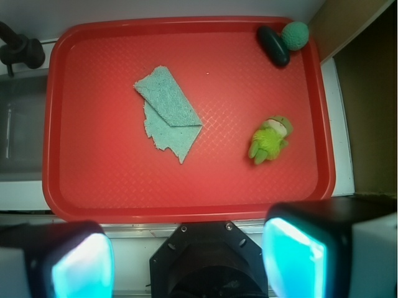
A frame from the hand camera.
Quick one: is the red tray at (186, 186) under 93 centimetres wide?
yep
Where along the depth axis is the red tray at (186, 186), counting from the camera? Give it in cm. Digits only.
29.9
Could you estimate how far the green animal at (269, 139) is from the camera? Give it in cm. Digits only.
28.0
